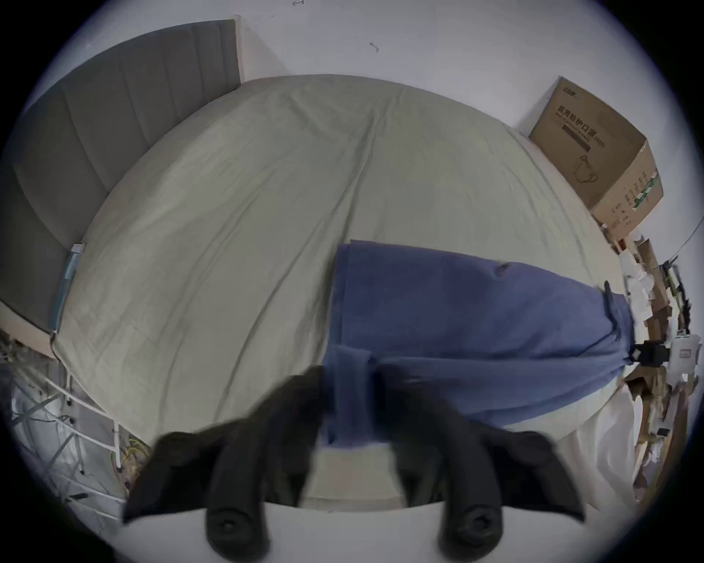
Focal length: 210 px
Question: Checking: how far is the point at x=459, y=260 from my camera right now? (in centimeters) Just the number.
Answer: 17.1

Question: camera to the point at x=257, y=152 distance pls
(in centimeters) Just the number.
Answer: 24.3

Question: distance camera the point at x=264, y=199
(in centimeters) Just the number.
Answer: 20.0

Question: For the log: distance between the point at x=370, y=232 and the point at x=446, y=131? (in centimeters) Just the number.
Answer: 39.0

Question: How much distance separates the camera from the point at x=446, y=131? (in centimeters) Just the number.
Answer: 35.9

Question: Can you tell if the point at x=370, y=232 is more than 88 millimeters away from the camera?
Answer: Yes.

